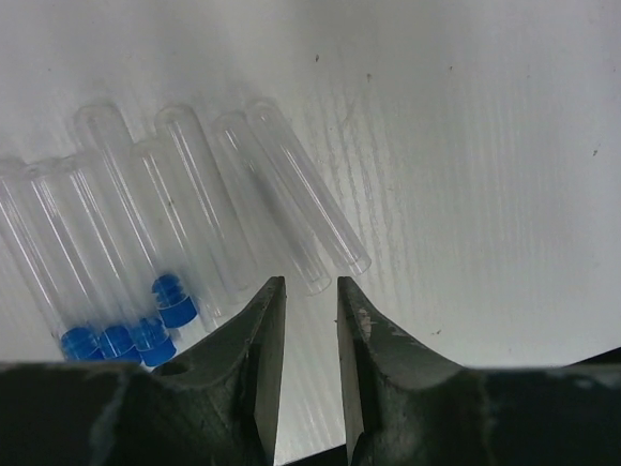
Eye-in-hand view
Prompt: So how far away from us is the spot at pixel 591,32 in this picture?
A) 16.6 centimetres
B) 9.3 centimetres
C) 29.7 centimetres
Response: A

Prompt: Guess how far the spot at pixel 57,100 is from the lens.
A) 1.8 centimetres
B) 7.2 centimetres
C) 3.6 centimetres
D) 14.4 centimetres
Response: D

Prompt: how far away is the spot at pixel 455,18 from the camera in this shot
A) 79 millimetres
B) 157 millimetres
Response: B

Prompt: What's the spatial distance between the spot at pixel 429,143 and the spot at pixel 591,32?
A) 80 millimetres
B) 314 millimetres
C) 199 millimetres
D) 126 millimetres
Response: A

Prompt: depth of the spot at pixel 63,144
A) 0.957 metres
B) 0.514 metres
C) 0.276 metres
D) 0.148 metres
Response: D

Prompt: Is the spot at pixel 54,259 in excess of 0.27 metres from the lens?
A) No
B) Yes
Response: A

